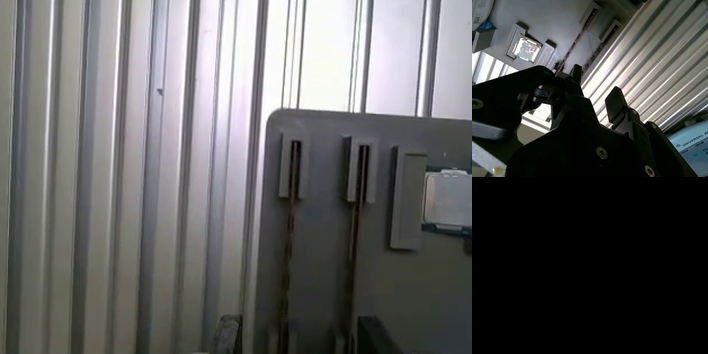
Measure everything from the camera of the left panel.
What's the distance to the ram seen at x=290, y=254 from the camera position? No need to be exact. Tell me briefly.
=> Somewhere near 250 mm.
How much distance separates the camera from the processor chip seen at x=457, y=198? No need to be exact. Answer in a sentence.
=> It's about 236 mm away.
Roughly how far is the spot at x=401, y=167 from the spot at x=469, y=258 in the actual scene? No need to be exact. Tell me briefly.
=> Somewhere around 69 mm.
Depth reading at the spot at x=275, y=300? No need to be exact. Tell me briefly.
=> Maybe 254 mm.
please estimate depth for the spot at x=19, y=293
No need to be exact. Tell me briefly.
=> 270 mm from the camera.
How far is the processor chip seen at x=457, y=198 to the grey holder seen at x=437, y=309? No need to be exact. Tell me briefly.
=> Around 66 mm, point to point.
what depth is the spot at x=469, y=258 at
No need to be exact. Answer in a sentence.
=> Its depth is about 245 mm.
Depth estimate for the grey holder seen at x=437, y=309, please. No need to be exact. Tell me briefly.
=> 247 mm or so.
